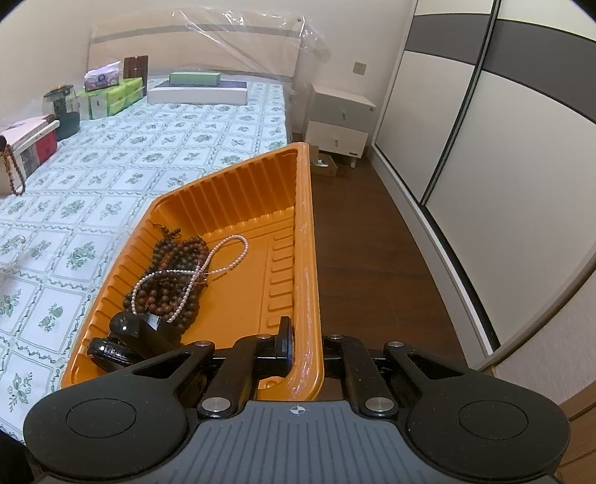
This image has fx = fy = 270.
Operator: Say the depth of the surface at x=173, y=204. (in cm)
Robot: 31.8cm
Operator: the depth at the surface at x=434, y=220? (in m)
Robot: 1.274m
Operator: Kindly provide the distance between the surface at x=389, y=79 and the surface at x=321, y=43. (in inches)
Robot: 22.3in
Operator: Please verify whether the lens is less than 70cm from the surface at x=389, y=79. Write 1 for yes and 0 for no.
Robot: 0
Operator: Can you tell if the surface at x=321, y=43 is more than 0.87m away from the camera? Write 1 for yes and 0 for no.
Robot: 1
